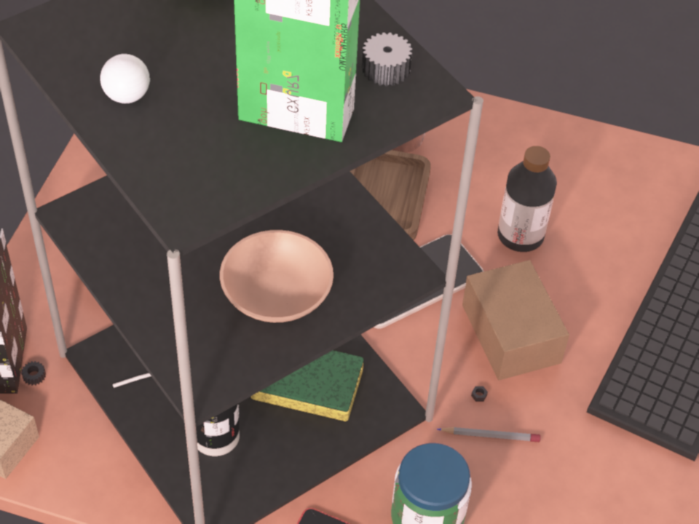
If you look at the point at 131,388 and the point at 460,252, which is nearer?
the point at 131,388

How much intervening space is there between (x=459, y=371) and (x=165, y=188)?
0.610 metres

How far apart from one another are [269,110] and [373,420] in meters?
0.532

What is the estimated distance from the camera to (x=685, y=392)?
1.607 m

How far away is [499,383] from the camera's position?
1625mm

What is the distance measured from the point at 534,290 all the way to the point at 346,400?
0.257 m

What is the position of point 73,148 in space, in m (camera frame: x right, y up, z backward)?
(-0.355, 0.147, -1.824)

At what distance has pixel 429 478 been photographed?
1.439 meters

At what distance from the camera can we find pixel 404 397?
63.00 inches

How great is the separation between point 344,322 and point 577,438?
37.4 centimetres

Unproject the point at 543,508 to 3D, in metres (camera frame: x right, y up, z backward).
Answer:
(0.209, -0.266, -1.529)

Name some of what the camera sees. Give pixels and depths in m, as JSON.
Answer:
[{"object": "sponge", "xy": [319, 386], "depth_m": 1.574}, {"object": "gear", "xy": [386, 59], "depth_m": 1.186}]

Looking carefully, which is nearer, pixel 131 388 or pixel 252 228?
pixel 252 228

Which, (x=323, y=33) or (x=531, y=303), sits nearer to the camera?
(x=323, y=33)

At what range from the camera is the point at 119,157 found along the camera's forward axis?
1138 millimetres

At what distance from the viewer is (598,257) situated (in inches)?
68.70

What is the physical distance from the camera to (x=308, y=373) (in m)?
1.584

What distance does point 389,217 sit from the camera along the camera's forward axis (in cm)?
143.6
